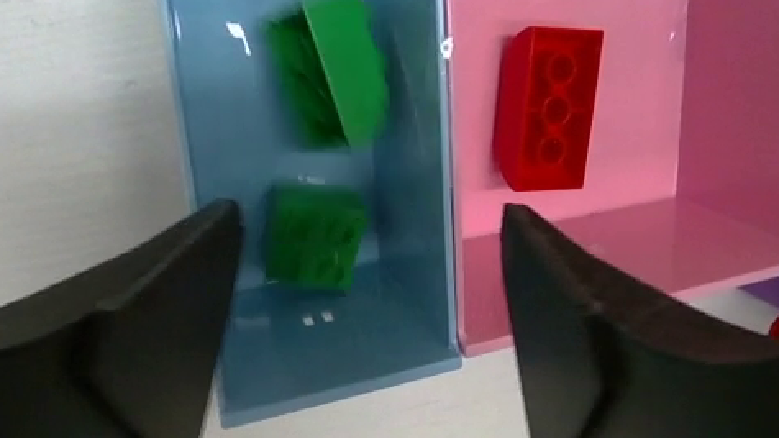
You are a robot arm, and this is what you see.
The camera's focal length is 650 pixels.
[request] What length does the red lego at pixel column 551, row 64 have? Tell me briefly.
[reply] Looks like 63 millimetres.
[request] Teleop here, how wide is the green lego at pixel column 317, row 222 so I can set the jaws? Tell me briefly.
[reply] Probably around 34 millimetres.
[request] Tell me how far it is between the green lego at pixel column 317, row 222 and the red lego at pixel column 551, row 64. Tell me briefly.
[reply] Just about 106 millimetres.
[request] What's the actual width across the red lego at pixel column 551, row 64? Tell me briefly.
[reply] Something like 37 millimetres.
